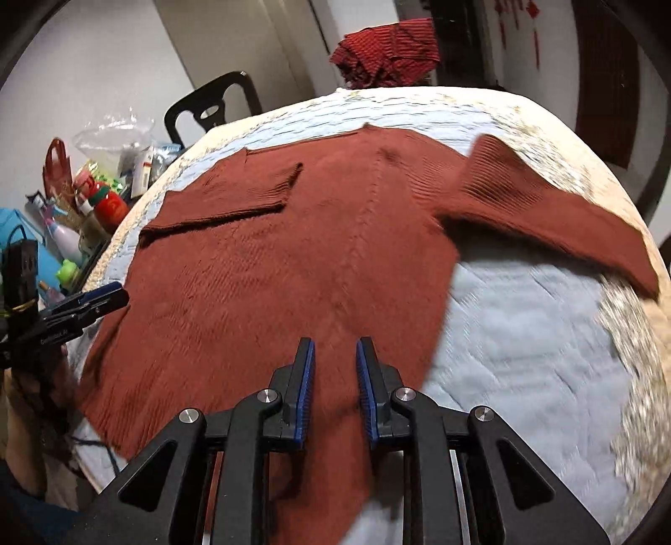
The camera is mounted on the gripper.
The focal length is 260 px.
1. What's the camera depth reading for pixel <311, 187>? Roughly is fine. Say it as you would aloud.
twenty-two centimetres
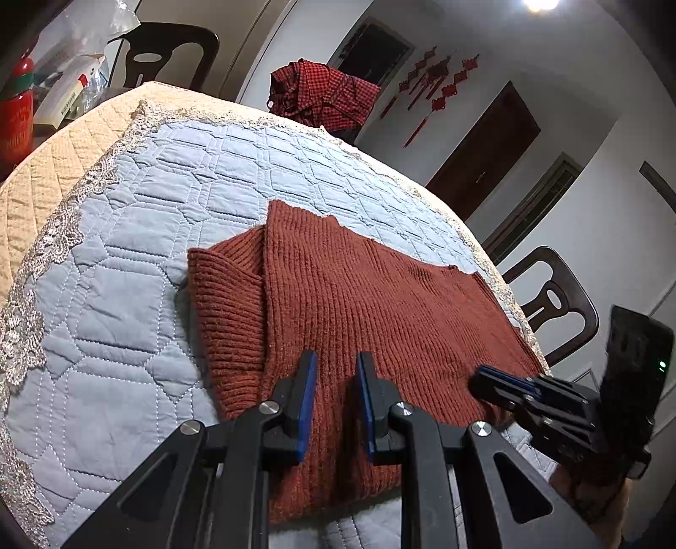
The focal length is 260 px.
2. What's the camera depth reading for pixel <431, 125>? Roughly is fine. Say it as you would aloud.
two hundred fourteen centimetres
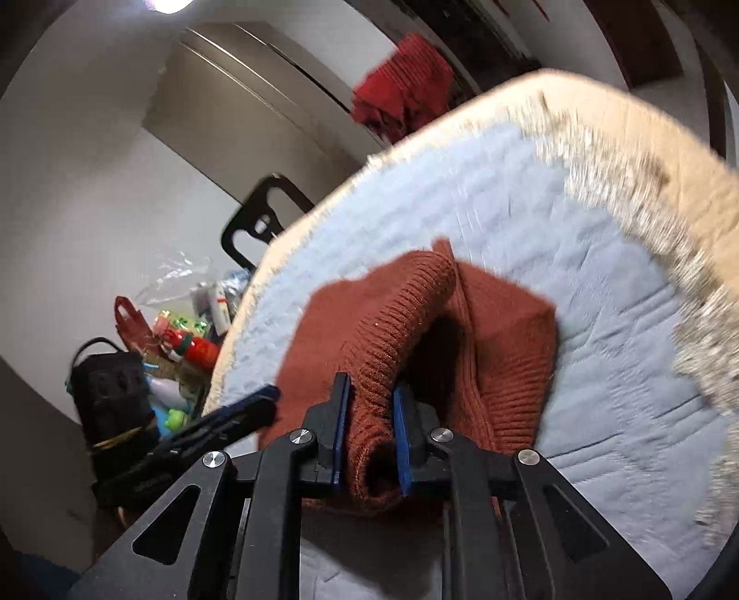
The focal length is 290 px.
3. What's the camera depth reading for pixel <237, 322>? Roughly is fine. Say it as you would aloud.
sixty-four centimetres
